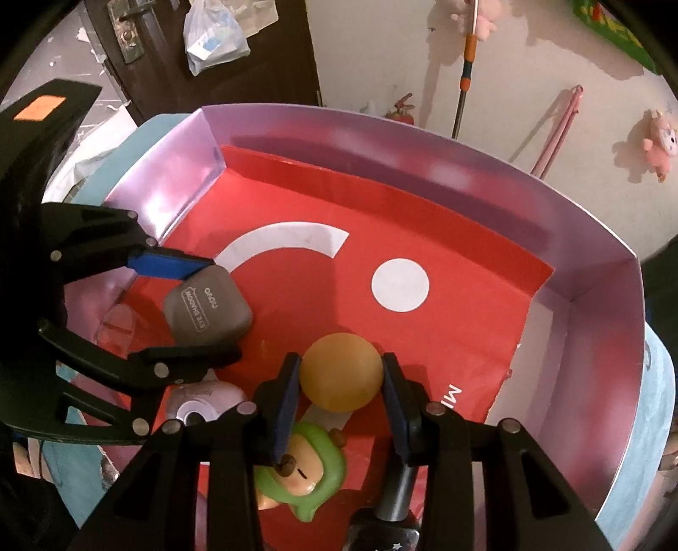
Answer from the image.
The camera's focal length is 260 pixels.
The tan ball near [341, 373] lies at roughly 0.107 meters from the camera.
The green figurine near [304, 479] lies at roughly 0.079 meters from the camera.
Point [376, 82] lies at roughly 0.808 meters from the camera.
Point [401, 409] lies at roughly 0.080 meters from the camera.
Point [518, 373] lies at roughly 0.115 meters from the camera.
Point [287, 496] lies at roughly 0.077 meters from the camera.
